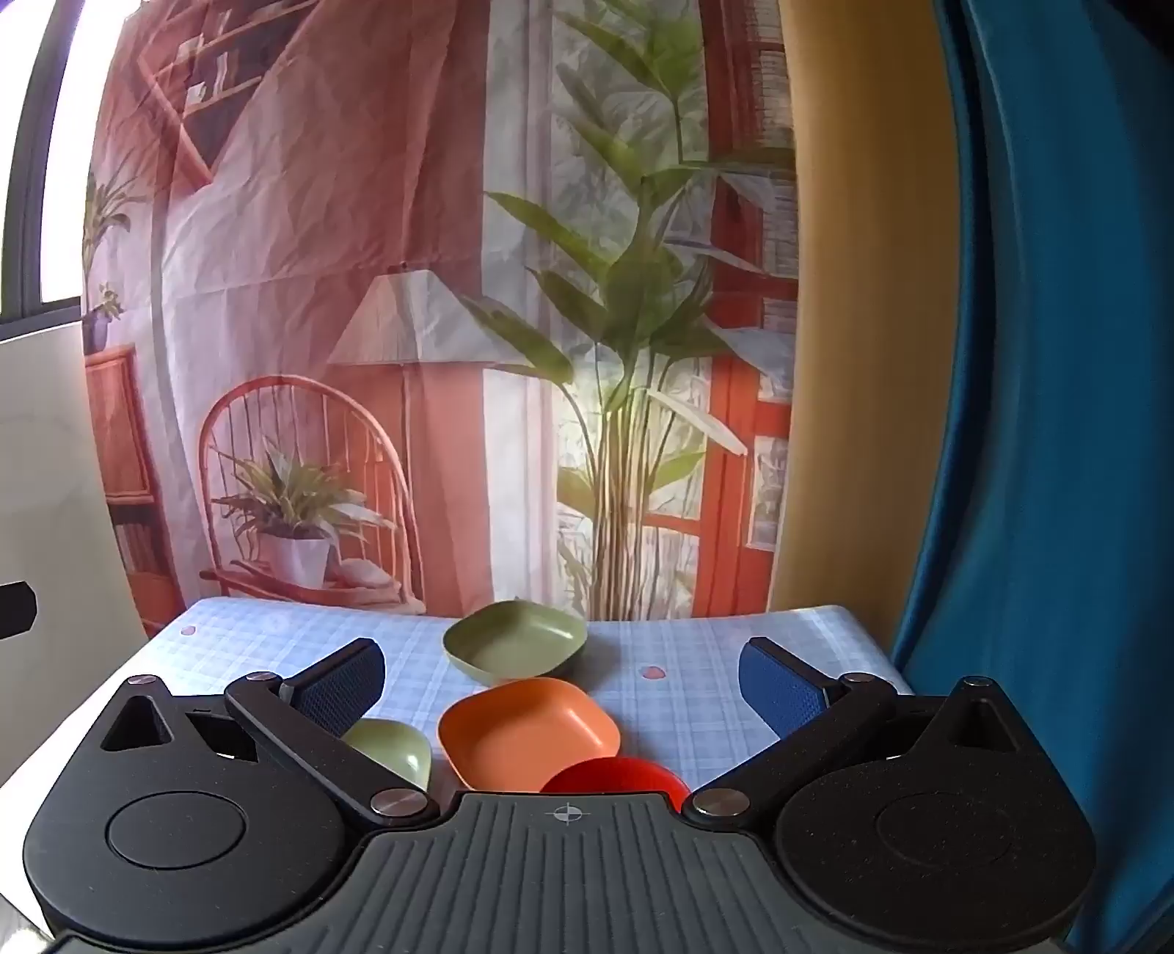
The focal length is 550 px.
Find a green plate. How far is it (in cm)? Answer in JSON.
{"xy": [507, 641], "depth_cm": 65.9}
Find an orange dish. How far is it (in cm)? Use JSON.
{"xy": [511, 737], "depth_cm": 49.4}
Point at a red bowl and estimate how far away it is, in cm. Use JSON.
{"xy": [596, 776], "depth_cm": 39.8}
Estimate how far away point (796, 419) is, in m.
0.661
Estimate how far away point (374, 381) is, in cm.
71.2
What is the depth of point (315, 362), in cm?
71.2
